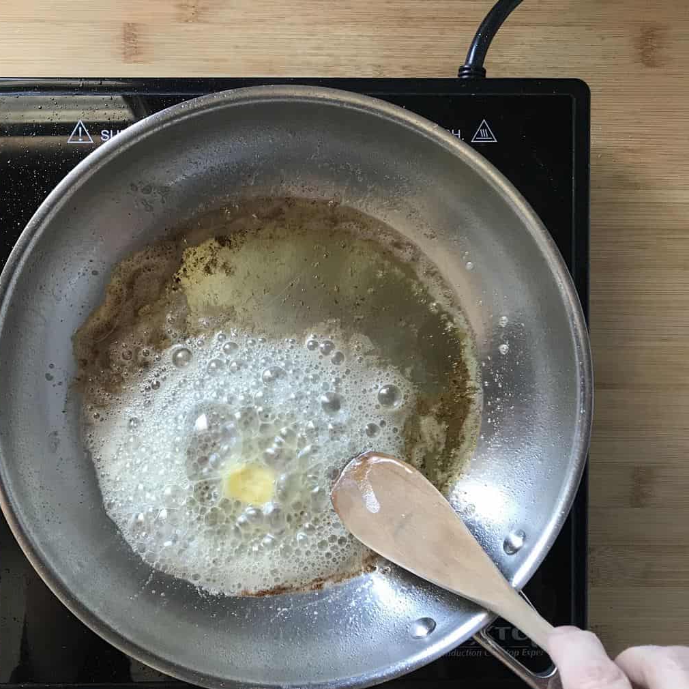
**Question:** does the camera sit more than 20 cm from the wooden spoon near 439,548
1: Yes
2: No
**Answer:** 1: Yes

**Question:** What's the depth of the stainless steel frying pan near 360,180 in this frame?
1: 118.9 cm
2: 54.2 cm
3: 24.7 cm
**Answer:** 2: 54.2 cm

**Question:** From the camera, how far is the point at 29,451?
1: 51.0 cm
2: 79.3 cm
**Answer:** 1: 51.0 cm

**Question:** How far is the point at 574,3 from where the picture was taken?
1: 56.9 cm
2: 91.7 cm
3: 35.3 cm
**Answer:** 1: 56.9 cm

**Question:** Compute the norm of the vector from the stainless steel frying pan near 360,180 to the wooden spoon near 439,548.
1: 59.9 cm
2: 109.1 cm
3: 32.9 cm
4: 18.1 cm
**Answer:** 4: 18.1 cm

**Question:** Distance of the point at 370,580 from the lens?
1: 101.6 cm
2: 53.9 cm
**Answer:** 2: 53.9 cm

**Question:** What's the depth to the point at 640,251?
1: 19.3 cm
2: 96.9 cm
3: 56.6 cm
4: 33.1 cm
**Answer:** 3: 56.6 cm

